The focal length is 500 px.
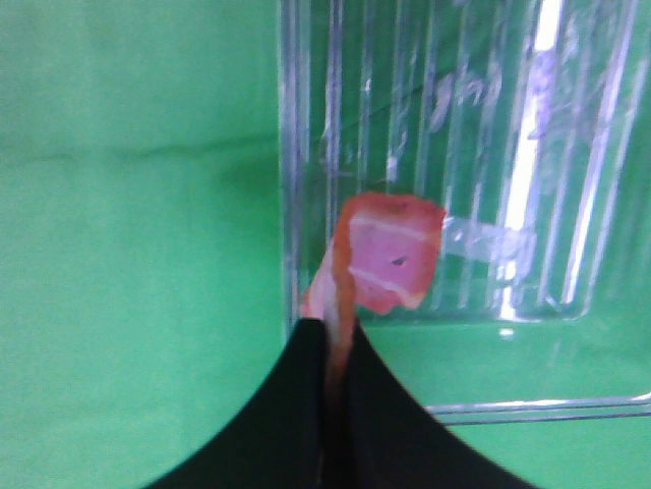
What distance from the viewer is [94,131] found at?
17.7 cm

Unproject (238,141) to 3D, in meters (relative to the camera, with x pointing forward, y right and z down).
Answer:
(0.180, -0.031, -0.029)

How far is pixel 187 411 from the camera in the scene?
22.2 cm

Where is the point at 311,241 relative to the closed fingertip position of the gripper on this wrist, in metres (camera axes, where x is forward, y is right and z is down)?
(0.074, -0.004, -0.024)

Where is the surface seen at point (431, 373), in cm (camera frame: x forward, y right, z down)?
(22.0, 4.7, 6.6)

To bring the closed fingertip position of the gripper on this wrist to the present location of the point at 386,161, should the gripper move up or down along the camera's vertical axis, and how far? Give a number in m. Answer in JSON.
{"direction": "up", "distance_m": 0.054}

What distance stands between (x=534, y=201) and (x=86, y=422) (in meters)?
0.208

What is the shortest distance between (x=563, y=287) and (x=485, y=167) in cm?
6.4

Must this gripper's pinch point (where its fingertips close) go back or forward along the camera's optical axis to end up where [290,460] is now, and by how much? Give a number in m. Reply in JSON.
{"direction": "back", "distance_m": 0.056}

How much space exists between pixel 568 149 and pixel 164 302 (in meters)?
0.166

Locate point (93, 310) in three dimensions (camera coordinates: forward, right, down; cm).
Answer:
(20.1, -9.2, 3.5)

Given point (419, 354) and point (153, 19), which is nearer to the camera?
point (153, 19)

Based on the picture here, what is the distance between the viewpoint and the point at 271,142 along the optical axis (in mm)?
181

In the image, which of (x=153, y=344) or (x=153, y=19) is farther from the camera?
(x=153, y=344)

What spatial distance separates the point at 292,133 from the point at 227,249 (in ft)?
0.171

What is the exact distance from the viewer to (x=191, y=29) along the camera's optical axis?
166 millimetres

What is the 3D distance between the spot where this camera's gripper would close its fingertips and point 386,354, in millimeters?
101

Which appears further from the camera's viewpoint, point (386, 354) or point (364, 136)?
point (386, 354)

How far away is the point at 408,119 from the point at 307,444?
13.3 cm

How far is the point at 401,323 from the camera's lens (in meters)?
0.210

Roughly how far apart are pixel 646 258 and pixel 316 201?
137 millimetres

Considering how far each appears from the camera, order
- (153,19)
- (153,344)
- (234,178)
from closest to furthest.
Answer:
(153,19) < (234,178) < (153,344)

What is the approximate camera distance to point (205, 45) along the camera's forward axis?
168 mm

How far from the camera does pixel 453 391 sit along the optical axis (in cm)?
22.4

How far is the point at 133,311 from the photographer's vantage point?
0.665ft

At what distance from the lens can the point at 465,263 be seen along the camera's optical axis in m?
0.200

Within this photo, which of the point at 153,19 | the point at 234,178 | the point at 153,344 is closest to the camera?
the point at 153,19
